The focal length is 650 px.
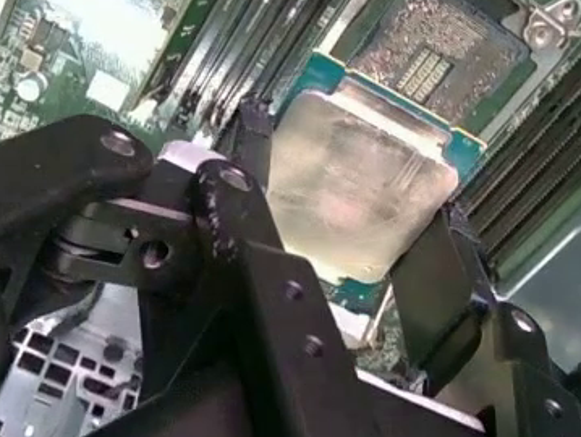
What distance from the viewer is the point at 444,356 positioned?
12.3cm

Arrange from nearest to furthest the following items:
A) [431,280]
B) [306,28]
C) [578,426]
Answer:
1. [578,426]
2. [431,280]
3. [306,28]

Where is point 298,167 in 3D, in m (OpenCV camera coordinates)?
(0.002, -0.011, 0.142)

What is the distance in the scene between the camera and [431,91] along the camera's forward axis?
23.3cm

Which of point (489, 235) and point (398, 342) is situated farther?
point (398, 342)

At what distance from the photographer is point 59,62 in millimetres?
235

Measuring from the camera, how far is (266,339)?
75 mm

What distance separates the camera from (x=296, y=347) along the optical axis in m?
0.076

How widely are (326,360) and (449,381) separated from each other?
4.9cm

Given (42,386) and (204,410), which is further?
(42,386)

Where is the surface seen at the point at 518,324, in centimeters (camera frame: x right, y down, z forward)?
(4.2, 1.9, 11.6)

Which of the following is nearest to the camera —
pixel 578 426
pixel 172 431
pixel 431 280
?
pixel 172 431

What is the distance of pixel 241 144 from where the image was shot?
12.9 cm

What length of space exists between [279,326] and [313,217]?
7.2cm

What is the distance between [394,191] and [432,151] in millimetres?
13

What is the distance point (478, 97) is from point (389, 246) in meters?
0.108

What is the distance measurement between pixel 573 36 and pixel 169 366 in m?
0.194

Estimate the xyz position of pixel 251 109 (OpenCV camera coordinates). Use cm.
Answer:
(-0.8, -2.3, 13.8)

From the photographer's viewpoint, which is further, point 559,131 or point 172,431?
point 559,131

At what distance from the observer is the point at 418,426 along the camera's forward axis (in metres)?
0.084

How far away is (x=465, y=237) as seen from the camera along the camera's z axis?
0.463 feet

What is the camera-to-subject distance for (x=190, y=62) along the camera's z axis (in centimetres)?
23.1

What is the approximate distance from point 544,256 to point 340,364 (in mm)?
220
